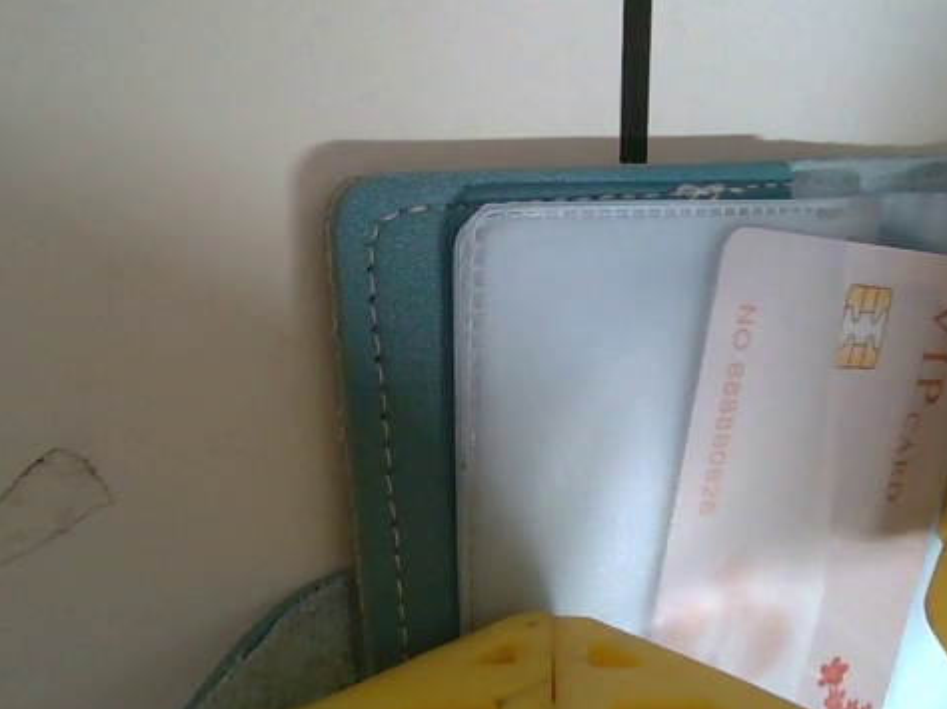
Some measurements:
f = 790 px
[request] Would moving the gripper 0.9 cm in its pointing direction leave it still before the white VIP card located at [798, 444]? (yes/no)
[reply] Yes
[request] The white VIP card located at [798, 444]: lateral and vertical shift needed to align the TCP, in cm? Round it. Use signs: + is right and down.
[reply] (+3, -2)
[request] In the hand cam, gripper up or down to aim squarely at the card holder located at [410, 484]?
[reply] up
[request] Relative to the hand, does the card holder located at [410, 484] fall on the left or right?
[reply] left
